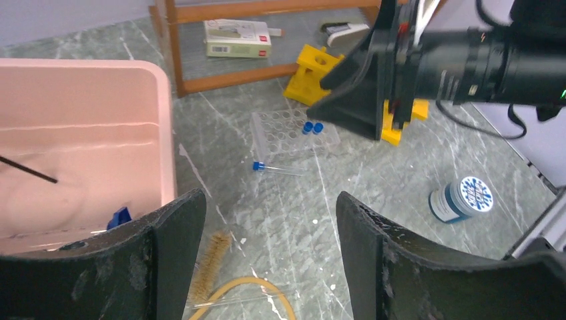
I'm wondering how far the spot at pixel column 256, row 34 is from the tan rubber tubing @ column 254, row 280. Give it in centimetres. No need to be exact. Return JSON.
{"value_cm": 40}
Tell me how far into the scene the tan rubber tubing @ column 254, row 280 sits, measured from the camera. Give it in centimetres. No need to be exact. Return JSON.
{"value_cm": 38}
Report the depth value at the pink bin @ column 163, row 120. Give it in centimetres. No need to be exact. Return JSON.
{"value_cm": 29}
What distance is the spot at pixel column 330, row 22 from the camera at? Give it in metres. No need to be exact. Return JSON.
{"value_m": 0.59}
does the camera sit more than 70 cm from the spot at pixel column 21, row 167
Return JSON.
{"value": false}
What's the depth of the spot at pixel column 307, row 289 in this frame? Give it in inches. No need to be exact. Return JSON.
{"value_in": 16}
